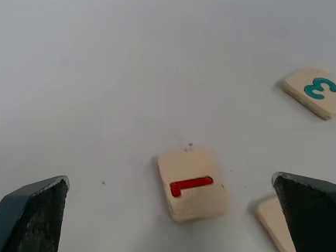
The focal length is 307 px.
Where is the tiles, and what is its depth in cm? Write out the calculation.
Location: (191, 185)
Edge pixels: (165, 191), (221, 177)
Size in the image = √((221 - 165)² + (191 - 177)²) = 58 px
Physical size ≈ 2.9 cm
Depth = focal length · physical size / size in the image = 307 · 2.9 / 58 = 15.3 cm
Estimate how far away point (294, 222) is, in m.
0.090
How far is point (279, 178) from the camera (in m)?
0.098
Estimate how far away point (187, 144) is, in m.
0.162
